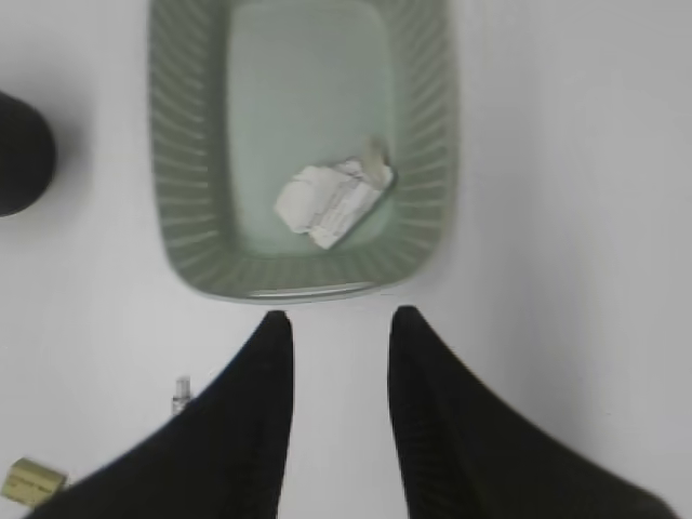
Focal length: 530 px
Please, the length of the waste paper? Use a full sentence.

The estimated length of the waste paper is 3.1 inches.

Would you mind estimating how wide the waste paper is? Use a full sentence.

The width of the waste paper is 1.8 inches.

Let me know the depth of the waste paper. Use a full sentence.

The waste paper has a depth from the camera of 13.4 inches.

